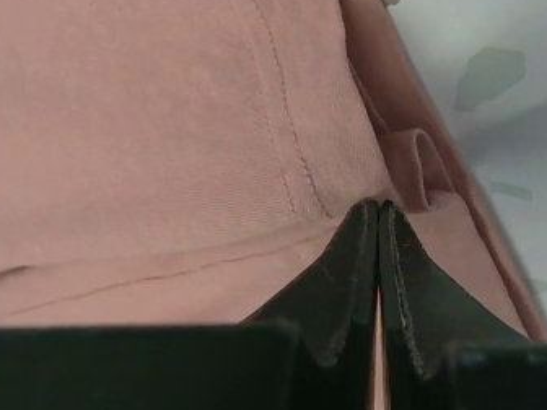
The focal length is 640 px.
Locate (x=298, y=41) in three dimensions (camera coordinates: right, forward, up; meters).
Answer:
(0.006, 0.155, 0.040)

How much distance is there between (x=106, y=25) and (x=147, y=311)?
10.0 cm

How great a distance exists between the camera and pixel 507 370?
0.103 ft

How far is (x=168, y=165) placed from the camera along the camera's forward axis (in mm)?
189

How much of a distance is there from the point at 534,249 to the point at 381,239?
63 mm

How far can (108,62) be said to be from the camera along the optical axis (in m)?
0.186

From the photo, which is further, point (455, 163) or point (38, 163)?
point (38, 163)

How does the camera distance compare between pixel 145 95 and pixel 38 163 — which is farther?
pixel 38 163

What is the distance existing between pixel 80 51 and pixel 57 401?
0.169 m

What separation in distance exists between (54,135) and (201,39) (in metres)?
0.066

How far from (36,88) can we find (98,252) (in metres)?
0.056

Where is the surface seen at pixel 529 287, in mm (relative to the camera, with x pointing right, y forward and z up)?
(69, 167, -23)

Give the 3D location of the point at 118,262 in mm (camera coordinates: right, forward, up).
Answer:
(-50, 225, -18)

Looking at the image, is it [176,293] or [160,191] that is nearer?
[160,191]

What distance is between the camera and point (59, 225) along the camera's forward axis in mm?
227

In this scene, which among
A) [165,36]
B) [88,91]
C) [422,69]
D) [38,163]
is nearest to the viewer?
[422,69]

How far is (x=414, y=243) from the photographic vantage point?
0.115 m

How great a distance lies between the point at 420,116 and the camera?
15.4 cm

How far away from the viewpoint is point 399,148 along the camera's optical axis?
153 millimetres

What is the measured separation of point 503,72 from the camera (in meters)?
0.142

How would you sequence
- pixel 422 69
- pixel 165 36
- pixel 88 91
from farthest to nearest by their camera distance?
1. pixel 88 91
2. pixel 165 36
3. pixel 422 69

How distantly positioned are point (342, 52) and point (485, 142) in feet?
0.137

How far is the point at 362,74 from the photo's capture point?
15.6cm
